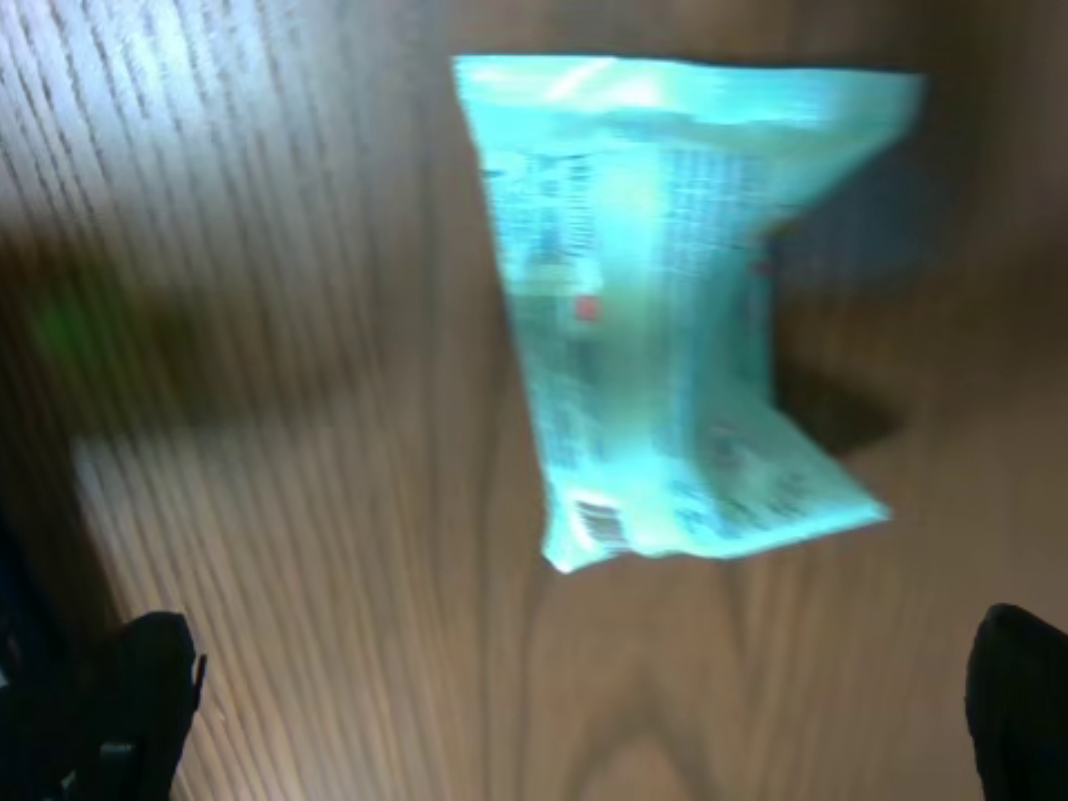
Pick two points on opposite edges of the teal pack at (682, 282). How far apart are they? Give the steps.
True span ≈ 10.3 cm
Endpoints: (675, 553), (689, 64)
Apparent span = √((689 - 675)² + (553 - 64)²) = 489 px
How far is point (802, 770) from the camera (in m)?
0.26
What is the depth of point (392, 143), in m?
0.16
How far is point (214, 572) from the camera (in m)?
0.21
